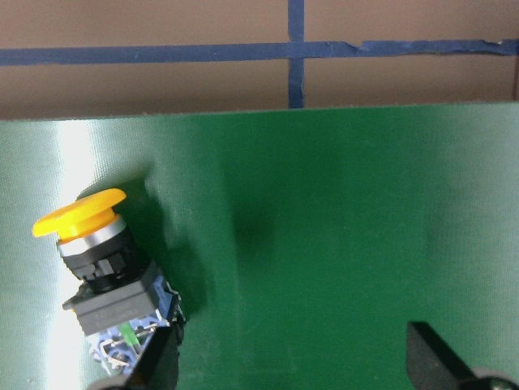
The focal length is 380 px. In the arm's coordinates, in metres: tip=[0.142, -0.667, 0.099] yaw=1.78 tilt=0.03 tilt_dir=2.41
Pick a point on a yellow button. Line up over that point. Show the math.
Yellow button: pixel (91, 213)
Going straight down, the gripper lands at: (282, 303)
Error right in the image: about -0.083 m
Error up in the image: about 0.052 m
Image right, in the arm's axes = (cos(yaw), sin(yaw)) = (cos(1.78), sin(1.78)) = (-0.208, 0.978)
Image up, in the arm's axes = (-sin(yaw), cos(yaw)) = (-0.978, -0.208)
Move = error right * image right + error up * image up = -0.083 * (-0.208, 0.978) + 0.052 * (-0.978, -0.208) = (-0.034, -0.092) m
Goal = tip + move = (0.142, -0.667) + (-0.034, -0.092) = (0.108, -0.759) m
Length of the move = sqrt((-0.034)^2 + (-0.092)^2) = 0.098 m
Lined up already (within 0.02 m)? 0.098 >= 0.02, so no
